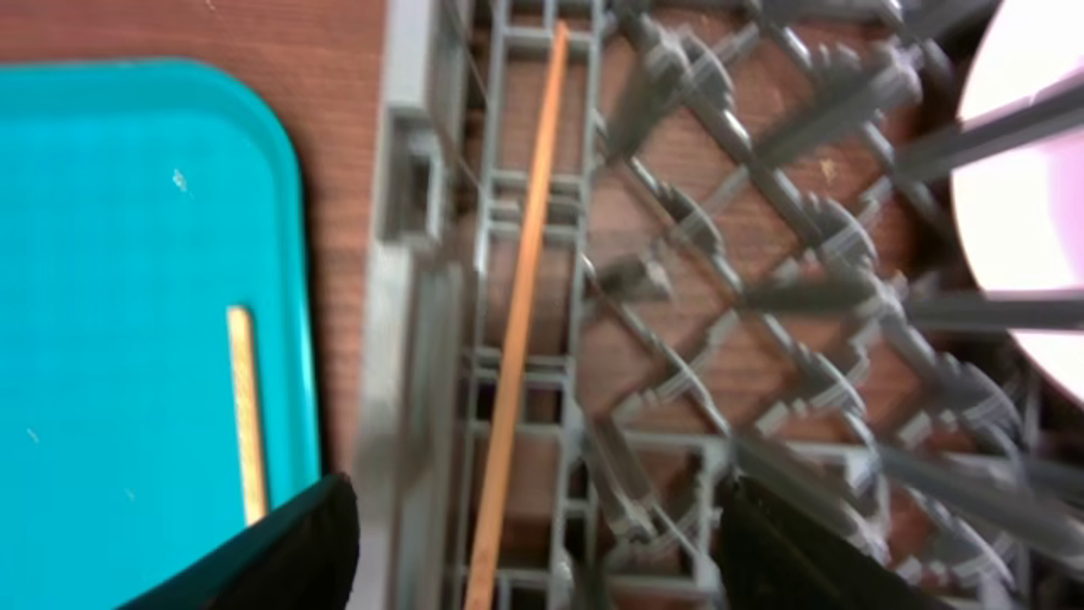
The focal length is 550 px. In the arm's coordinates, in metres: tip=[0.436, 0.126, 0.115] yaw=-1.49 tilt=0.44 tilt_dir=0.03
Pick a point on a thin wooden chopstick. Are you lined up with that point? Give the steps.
Thin wooden chopstick: pixel (510, 387)
Going straight down, the gripper lands at: (530, 400)
Offset right in the image ~ -0.007 m
Offset up in the image ~ 0.007 m
Image right, in the arm's axes = (cos(yaw), sin(yaw)) = (cos(-1.49), sin(-1.49)) = (0.081, -0.997)
Image up, in the arm's axes = (-sin(yaw), cos(yaw)) = (0.997, 0.081)
Move = offset right * image right + offset up * image up = -0.007 * (0.081, -0.997) + 0.007 * (0.997, 0.081) = (0.006, 0.008) m
Goal = tip + move = (0.436, 0.126) + (0.006, 0.008) = (0.442, 0.134) m
Distance to move = sqrt(0.006**2 + 0.008**2) = 0.010 m
Lined up (within 0.02 m)? 0.010 < 0.02, so yes
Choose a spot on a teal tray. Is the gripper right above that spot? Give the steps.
Teal tray: pixel (153, 229)
Going straight down, the gripper lands at: (530, 400)
Offset right in the image ~ -0.147 m
Offset up in the image ~ 0.064 m
Image right, in the arm's axes = (cos(yaw), sin(yaw)) = (cos(-1.49), sin(-1.49)) = (0.081, -0.997)
Image up, in the arm's axes = (-sin(yaw), cos(yaw)) = (0.997, 0.081)
Move = offset right * image right + offset up * image up = -0.147 * (0.081, -0.997) + 0.064 * (0.997, 0.081) = (0.052, 0.152) m
Goal = tip + move = (0.436, 0.126) + (0.052, 0.152) = (0.488, 0.278) m
Distance to move = sqrt(0.052**2 + 0.152**2) = 0.161 m
Lined up (within 0.02 m)? 0.161 >= 0.02, so no
